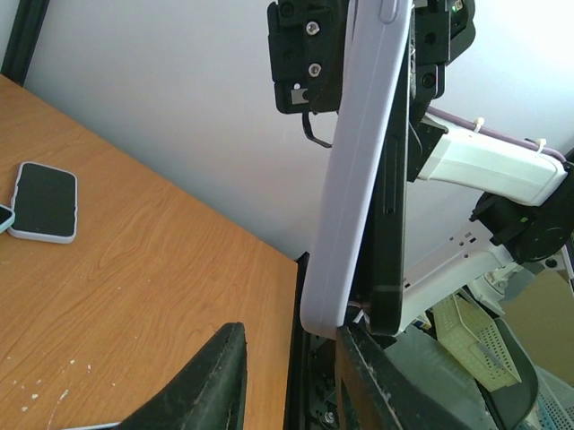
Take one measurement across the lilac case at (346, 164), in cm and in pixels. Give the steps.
True size ≈ 1.2 cm
Edge pixels: (328, 162), (377, 170)
Size in pixels = sqrt((377 - 328)^2 + (170 - 162)^2) = 50 px
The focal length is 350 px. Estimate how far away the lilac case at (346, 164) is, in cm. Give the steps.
Depth = focal length * true size / size in pixels = 350 * 1.2 / 50 = 8.4 cm
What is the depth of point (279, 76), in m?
0.211
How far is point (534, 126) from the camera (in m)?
0.668
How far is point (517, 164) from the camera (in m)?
0.349
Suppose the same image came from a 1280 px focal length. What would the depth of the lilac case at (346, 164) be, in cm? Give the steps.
Depth = focal length * true size / size in pixels = 1280 * 1.2 / 50 = 30.7 cm
